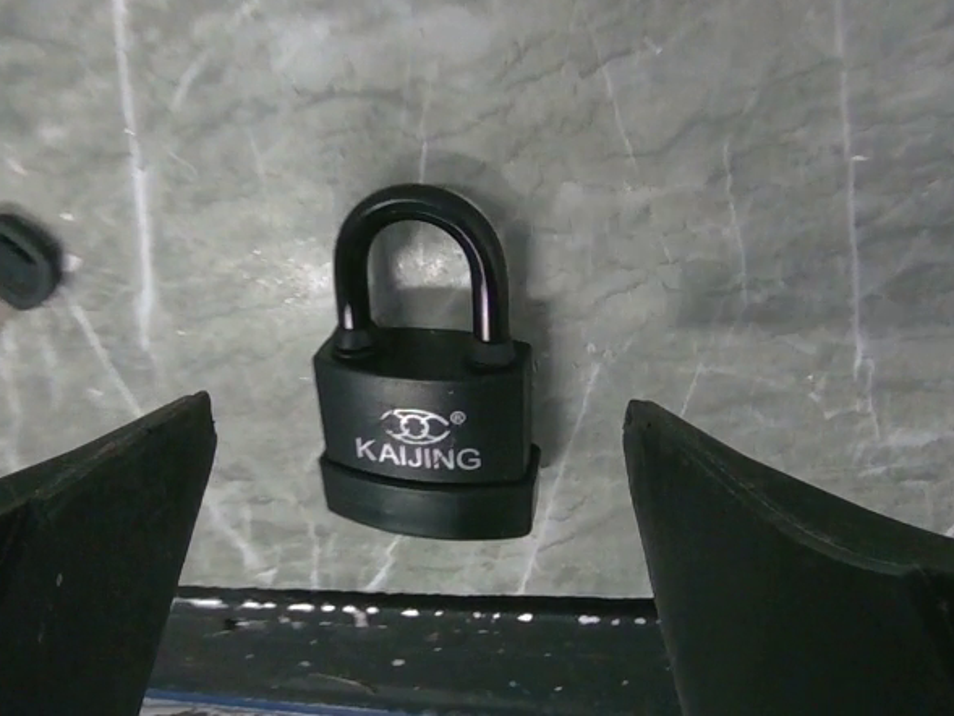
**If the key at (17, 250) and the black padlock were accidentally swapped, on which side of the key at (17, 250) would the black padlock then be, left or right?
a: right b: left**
b

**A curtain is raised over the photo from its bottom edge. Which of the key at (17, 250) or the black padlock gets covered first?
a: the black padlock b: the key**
a

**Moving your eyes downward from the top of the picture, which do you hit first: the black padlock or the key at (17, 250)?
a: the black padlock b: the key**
b

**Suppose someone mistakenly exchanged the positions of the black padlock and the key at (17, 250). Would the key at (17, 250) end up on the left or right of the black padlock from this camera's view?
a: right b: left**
a

